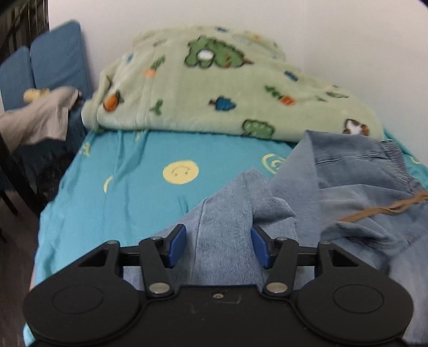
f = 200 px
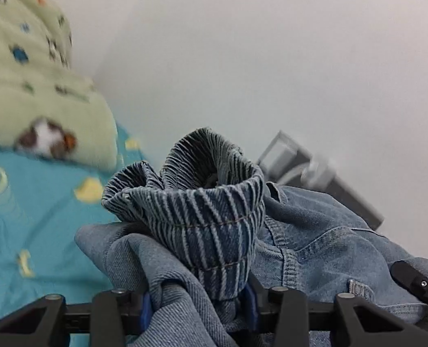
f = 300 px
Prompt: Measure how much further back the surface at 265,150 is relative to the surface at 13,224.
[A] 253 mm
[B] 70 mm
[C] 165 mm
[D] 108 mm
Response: [A] 253 mm

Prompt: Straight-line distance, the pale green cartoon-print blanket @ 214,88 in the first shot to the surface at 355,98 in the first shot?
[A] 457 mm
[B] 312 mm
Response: [A] 457 mm

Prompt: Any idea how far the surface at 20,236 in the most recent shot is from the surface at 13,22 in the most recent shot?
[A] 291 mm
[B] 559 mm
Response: [B] 559 mm

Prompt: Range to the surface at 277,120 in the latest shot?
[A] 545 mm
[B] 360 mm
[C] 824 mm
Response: [A] 545 mm

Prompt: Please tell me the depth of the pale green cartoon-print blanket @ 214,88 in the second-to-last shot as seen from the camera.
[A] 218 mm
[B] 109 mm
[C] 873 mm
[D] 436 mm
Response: [D] 436 mm

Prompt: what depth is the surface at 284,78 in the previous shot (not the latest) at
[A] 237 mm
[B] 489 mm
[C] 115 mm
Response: [B] 489 mm

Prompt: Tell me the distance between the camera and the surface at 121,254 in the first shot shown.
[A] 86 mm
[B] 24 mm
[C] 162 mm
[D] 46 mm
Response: [A] 86 mm

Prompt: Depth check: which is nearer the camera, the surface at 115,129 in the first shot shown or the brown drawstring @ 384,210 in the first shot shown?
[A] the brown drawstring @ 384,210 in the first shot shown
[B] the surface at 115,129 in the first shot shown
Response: [A] the brown drawstring @ 384,210 in the first shot shown

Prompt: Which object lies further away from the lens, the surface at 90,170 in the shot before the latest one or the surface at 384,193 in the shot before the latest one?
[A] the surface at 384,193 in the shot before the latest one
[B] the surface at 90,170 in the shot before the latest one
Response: [B] the surface at 90,170 in the shot before the latest one

